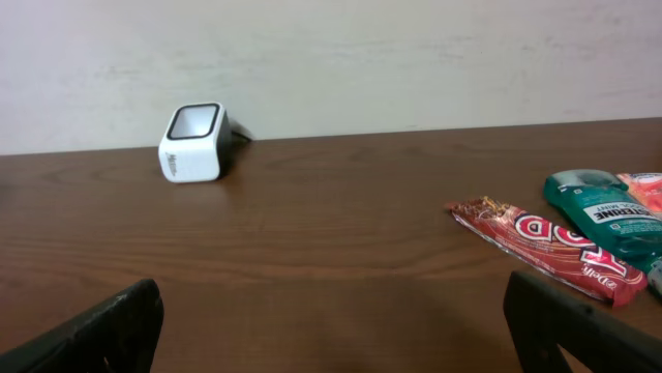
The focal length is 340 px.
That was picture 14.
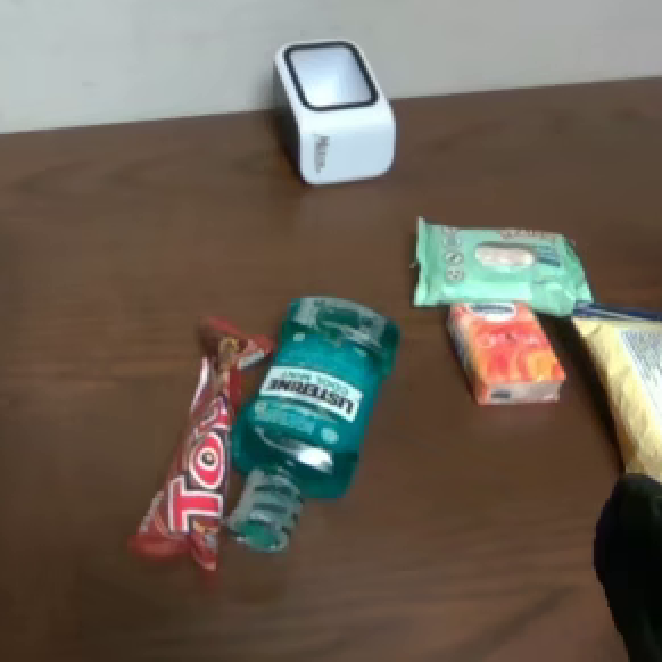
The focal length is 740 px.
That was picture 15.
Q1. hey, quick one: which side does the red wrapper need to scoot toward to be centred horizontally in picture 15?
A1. Right.

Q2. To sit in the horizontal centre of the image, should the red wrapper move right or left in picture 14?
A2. Left.

